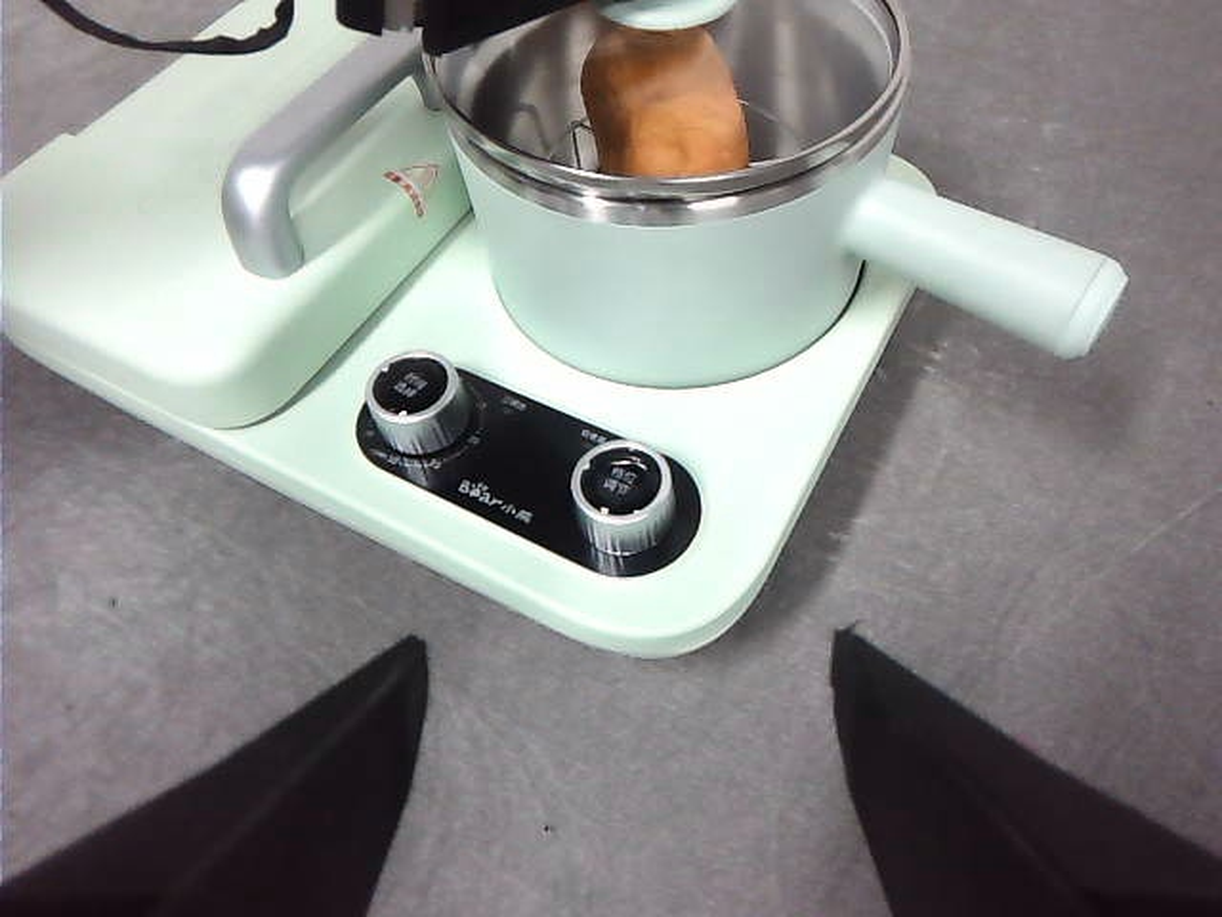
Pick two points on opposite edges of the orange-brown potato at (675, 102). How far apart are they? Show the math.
Real size ~ 5.5 cm
Edge pixels: (587, 102), (737, 102)
Apparent size = 737 - 587 = 150 px
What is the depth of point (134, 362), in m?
0.310
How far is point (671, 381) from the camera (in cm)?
31.9
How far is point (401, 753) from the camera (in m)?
0.110
